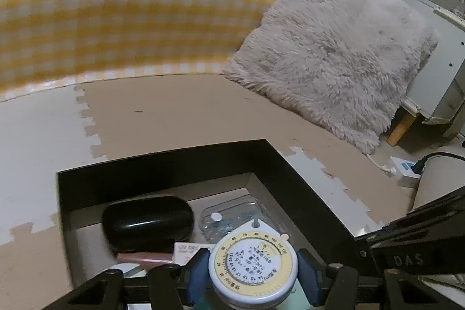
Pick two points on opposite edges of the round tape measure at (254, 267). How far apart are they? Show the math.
Real size ≈ 4.7 cm
Endpoints: (214, 290), (292, 246)
Size in the image = sqrt((292 - 214)^2 + (290 - 246)^2) = 90 px
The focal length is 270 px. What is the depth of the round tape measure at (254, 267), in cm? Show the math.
Distance = focal length * real size / size in the image = 270 * 4.7 / 90 = 14.1 cm
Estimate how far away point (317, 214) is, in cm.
23.2
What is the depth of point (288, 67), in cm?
47.1
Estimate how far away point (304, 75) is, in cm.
46.4
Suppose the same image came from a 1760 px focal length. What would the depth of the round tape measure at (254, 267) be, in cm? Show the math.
Distance = focal length * real size / size in the image = 1760 * 4.7 / 90 = 91.9 cm
